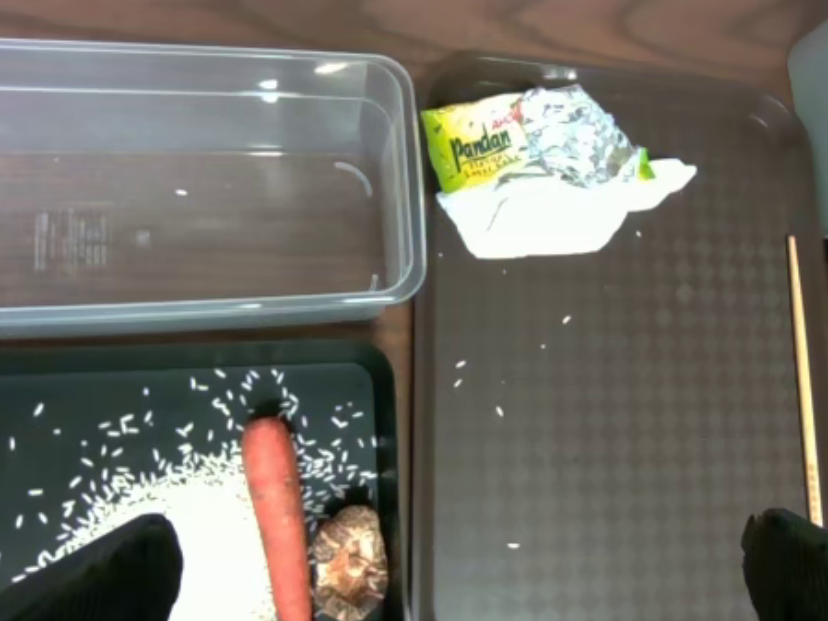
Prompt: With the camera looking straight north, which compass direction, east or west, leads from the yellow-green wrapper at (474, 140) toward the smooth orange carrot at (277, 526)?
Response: West

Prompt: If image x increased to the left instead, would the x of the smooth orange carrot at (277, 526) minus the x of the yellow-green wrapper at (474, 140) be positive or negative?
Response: Positive

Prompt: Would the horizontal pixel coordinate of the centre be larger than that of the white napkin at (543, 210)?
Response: No

